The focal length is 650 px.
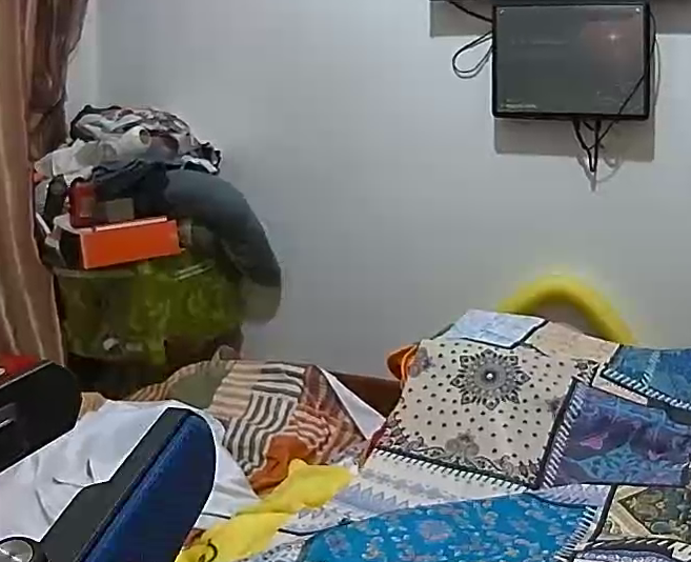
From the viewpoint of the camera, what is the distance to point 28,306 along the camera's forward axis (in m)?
1.833

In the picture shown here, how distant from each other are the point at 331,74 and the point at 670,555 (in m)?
1.611

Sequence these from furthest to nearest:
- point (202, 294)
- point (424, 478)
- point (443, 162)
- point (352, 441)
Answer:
1. point (202, 294)
2. point (443, 162)
3. point (352, 441)
4. point (424, 478)

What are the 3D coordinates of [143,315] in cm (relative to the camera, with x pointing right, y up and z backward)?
(-55.9, -9.7, -173.1)

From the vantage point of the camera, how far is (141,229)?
169.3 centimetres

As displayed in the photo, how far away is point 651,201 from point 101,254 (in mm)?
1436

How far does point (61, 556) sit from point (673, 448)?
33.78 inches

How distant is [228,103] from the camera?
2010 millimetres

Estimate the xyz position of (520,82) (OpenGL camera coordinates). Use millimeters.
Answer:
(420, 488, -1506)

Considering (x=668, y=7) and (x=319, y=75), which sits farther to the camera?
(x=319, y=75)

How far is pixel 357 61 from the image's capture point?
177.5cm

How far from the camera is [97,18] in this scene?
222.6 centimetres

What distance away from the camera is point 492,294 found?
1754 millimetres

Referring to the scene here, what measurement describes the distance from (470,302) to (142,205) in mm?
956

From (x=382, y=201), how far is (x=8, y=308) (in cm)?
118.9

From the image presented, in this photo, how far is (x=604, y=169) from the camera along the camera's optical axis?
60.16 inches

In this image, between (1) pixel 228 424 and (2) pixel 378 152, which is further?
(2) pixel 378 152

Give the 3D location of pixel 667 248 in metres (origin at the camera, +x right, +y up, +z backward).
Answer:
(0.807, 0.075, -1.499)

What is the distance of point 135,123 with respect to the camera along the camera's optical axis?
6.122 feet

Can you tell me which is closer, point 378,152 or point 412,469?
point 412,469

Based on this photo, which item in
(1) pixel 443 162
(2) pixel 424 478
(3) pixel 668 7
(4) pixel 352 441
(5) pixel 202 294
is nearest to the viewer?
(2) pixel 424 478

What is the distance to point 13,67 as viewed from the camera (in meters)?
1.828

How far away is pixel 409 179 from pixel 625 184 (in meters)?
0.590
